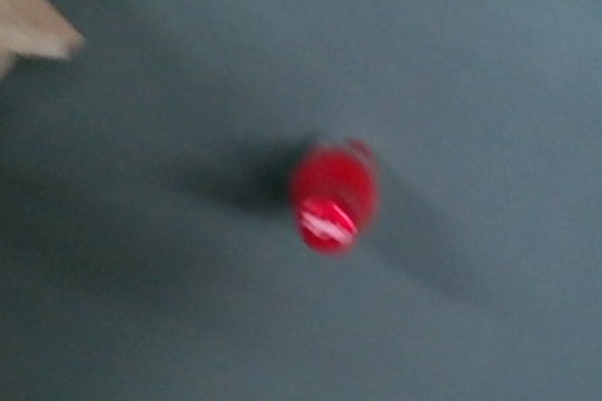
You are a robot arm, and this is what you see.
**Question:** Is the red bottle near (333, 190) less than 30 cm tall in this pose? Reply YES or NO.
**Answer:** YES.

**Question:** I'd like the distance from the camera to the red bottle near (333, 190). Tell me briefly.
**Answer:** The camera sees the red bottle near (333, 190) at a depth of 40.7 cm.

